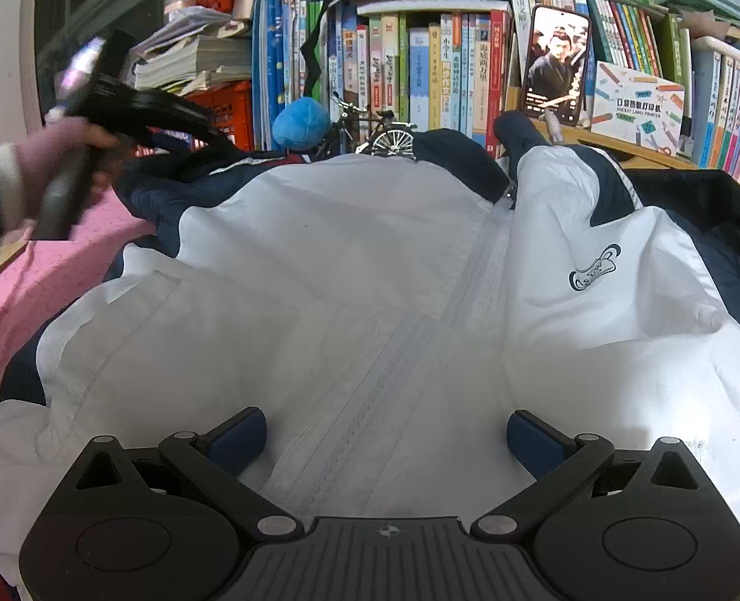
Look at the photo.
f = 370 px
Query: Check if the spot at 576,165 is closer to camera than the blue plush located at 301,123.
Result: yes
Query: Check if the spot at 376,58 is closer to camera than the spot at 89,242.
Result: no
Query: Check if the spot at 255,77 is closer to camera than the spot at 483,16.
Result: no
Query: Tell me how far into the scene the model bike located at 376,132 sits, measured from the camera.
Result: ~46.9 centimetres
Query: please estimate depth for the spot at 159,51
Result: ~44.7 centimetres
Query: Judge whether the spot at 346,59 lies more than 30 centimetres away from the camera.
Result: yes
